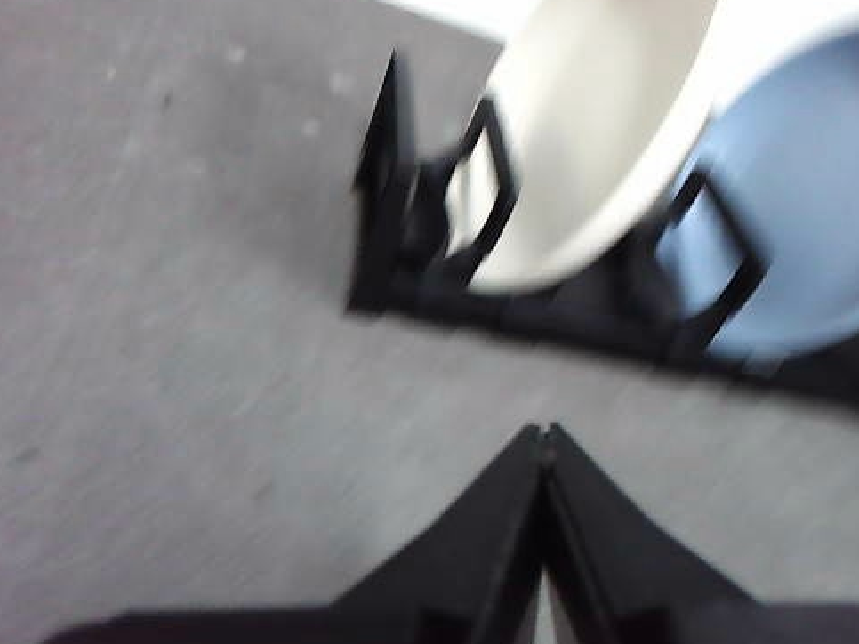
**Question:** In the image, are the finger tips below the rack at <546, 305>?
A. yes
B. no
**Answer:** A. yes

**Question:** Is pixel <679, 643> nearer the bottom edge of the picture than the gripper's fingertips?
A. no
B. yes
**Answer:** B. yes

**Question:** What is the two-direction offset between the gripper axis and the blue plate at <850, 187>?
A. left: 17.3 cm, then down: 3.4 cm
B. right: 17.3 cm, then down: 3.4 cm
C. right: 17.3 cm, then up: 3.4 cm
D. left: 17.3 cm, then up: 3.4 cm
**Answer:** B. right: 17.3 cm, then down: 3.4 cm

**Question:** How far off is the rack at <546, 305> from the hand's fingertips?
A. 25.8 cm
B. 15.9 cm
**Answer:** A. 25.8 cm

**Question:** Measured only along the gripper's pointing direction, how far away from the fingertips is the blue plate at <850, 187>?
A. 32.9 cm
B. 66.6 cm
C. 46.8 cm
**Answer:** A. 32.9 cm

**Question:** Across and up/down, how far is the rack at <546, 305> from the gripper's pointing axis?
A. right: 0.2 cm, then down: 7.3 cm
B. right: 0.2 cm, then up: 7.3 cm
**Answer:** A. right: 0.2 cm, then down: 7.3 cm

